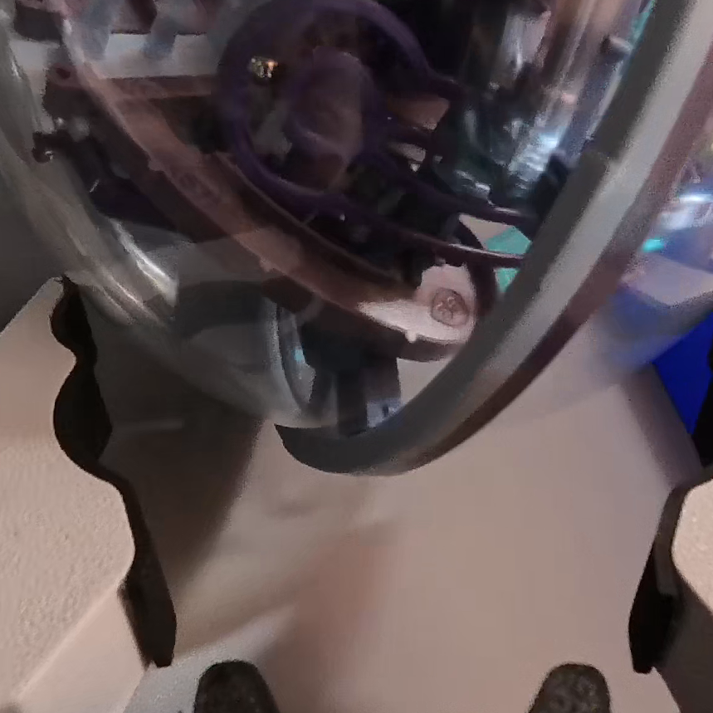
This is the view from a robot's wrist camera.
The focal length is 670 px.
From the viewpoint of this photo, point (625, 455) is 26.6 cm away.
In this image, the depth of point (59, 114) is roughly 9.5 cm.
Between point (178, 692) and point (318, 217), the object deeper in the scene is point (178, 692).
